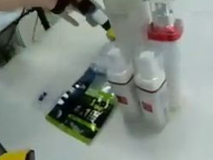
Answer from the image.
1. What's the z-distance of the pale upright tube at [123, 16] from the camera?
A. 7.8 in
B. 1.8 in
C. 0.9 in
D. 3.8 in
A.
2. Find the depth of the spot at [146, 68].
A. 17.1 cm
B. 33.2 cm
A.
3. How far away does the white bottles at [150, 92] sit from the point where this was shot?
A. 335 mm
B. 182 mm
B.
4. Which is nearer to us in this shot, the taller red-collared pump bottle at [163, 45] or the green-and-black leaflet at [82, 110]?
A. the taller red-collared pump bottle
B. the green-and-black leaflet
A.
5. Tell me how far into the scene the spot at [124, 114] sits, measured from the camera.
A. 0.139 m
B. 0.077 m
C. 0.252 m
C.
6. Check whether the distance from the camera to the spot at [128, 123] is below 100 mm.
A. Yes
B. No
B.
